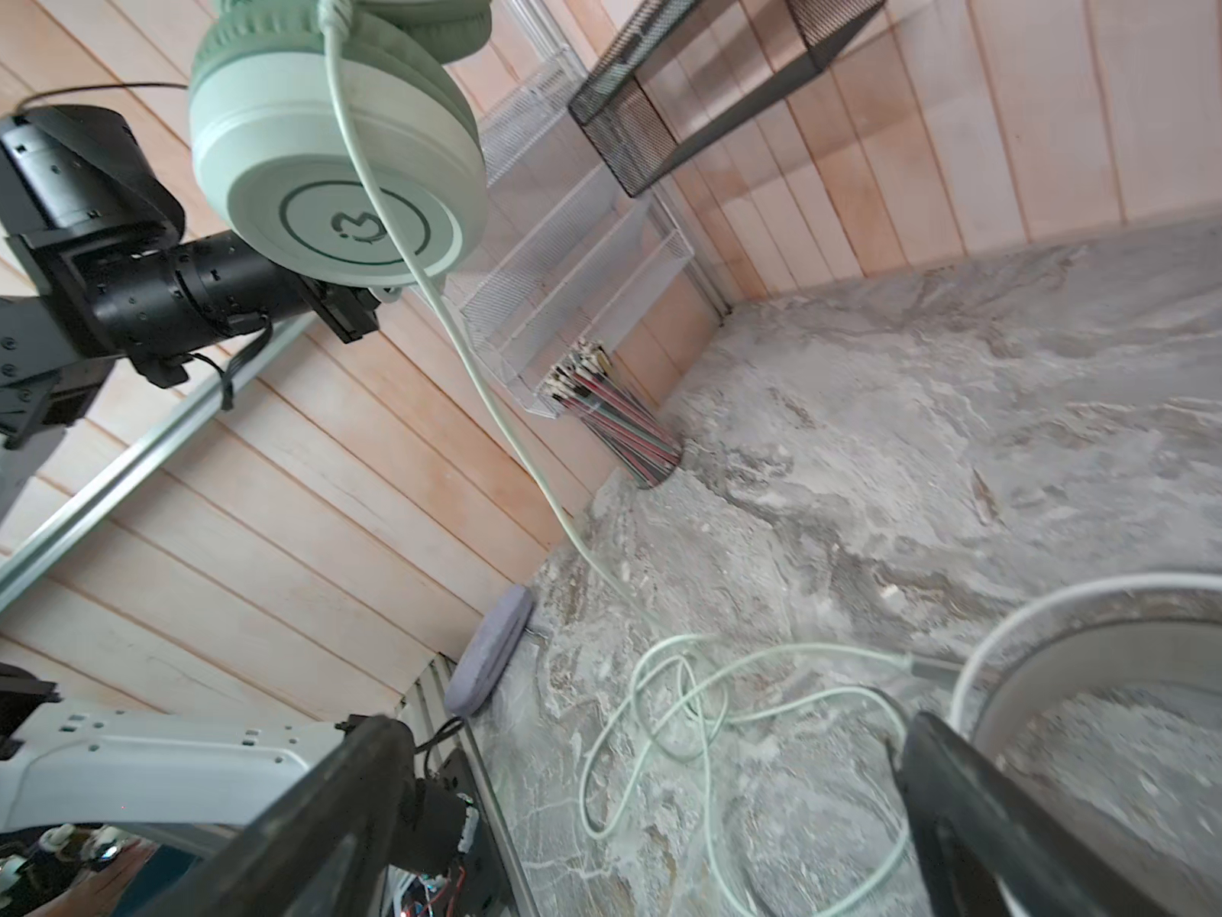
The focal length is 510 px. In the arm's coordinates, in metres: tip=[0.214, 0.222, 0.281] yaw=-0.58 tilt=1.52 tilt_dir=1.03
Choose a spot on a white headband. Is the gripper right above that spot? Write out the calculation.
White headband: pixel (1188, 635)
Where the gripper would land: below the picture
Gap right in the picture ~ 0.139 m
Gap up in the picture ~ 0.100 m
Picture right, in the arm's axes = (cos(yaw), sin(yaw)) = (cos(-0.58), sin(-0.58)) = (0.836, -0.548)
Picture up, in the arm's axes = (-sin(yaw), cos(yaw)) = (0.548, 0.836)
Move = gap right * picture right + gap up * picture up = 0.139 * (0.836, -0.548) + 0.100 * (0.548, 0.836) = (0.171, 0.007) m
New position = tip + move = (0.214, 0.222) + (0.171, 0.007) = (0.385, 0.229) m
Distance to move = sqrt(0.171**2 + 0.007**2) = 0.171 m
Lined up (within 0.02 m)? 0.171 >= 0.02, so no
